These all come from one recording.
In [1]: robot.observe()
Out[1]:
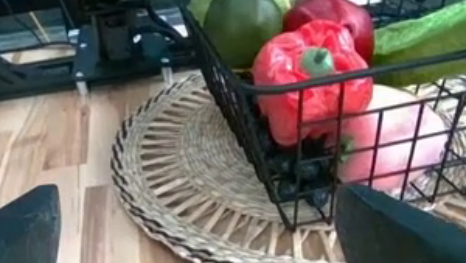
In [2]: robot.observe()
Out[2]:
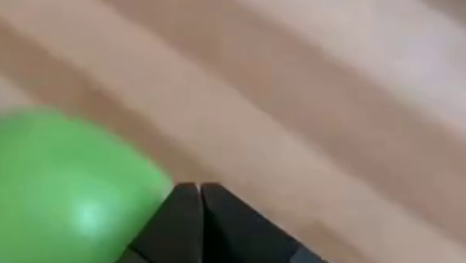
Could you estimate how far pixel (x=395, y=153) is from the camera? 0.191 metres
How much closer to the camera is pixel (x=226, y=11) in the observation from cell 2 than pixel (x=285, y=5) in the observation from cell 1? 0.238 metres
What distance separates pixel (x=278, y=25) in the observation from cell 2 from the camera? 0.190 metres
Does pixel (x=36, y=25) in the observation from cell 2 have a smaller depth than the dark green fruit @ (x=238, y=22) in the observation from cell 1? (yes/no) Yes
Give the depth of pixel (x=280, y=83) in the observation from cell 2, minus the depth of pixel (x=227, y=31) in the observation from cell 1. -0.207 metres
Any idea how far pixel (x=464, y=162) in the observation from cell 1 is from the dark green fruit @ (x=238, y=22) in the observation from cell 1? 0.200 metres
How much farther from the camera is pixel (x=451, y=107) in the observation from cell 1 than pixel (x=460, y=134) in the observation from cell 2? 0.290 metres
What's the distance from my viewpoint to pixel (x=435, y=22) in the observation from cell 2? 0.201 metres
